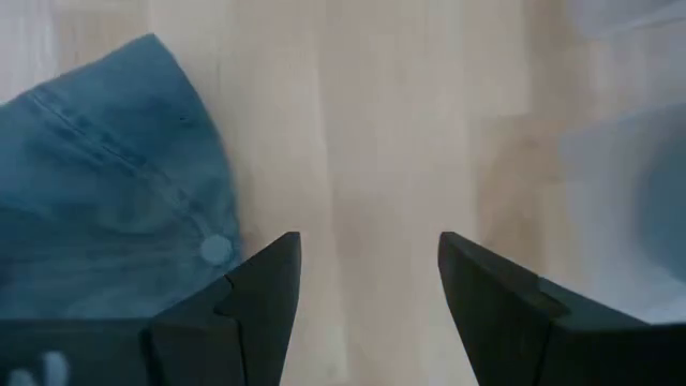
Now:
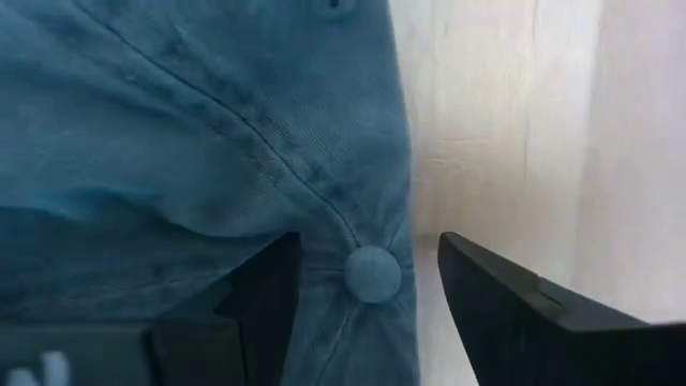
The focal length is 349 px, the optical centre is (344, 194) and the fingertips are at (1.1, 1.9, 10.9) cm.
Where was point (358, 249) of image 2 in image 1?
[209, 237]
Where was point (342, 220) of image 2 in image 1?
[199, 222]
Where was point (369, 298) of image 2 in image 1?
[216, 263]
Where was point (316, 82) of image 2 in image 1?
[178, 152]
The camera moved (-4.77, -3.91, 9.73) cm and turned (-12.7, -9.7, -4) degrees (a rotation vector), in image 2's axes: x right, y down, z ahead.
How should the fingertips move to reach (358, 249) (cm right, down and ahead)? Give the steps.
Same point in image 1: (209, 237)
Lens distortion: small
With the camera's turn undone = (209, 237) rotated by (12.7, 9.7, 4) degrees = (274, 152)
Parallax in y = 152 - 249 = -97 px
Pixels from centre = 152 - 194 = -42 px
Depth = (focal length * move down - pixels from centre * move ahead) / parallax = (349 * (-3.91) - (-42) * 9.73) / (-97) = (-1364.59 - (-408.66)) / (-97) = -955.93 / (-97) = 9.9 cm
Right of the camera = (x - centre x) * depth / focal length = (358 - 344) * 9.9 / 349 = 0.4 cm
Down from the camera = (y - centre y) * depth / focal length = (249 - 194) * 9.9 / 349 = 1.6 cm
From the fingertips = (right, down, depth) - fingertips = (0.4, 1.6, 9.9) - (1.1, 1.9, 10.9) = (-0.7, -0.3, -1.0) cm
Between the fingers? yes
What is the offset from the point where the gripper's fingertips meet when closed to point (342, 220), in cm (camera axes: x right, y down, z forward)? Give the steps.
Same point in image 1: (199, 222)
Lens distortion: small
With the camera's turn undone = (199, 222) rotated by (12.7, 9.7, 4) degrees = (265, 137)
Parallax in y = 137 - 220 = -83 px
Pixels from centre = 137 - 194 = -57 px
Depth = (focal length * move down - pixels from centre * move ahead) / parallax = (349 * (-3.91) - (-57) * 9.73) / (-83) = (-1364.59 - (-554.61)) / (-83) = -809.98 / (-83) = 9.8 cm
Right of the camera = (x - centre x) * depth / focal length = (342 - 344) * 9.8 / 349 = -0.1 cm
Down from the camera = (y - centre y) * depth / focal length = (220 - 194) * 9.8 / 349 = 0.7 cm
From the fingertips = (right, down, depth) - fingertips = (-0.1, 0.7, 9.8) - (1.1, 1.9, 10.9) = (-1.2, -1.2, -1.1) cm
Between the fingers? maybe
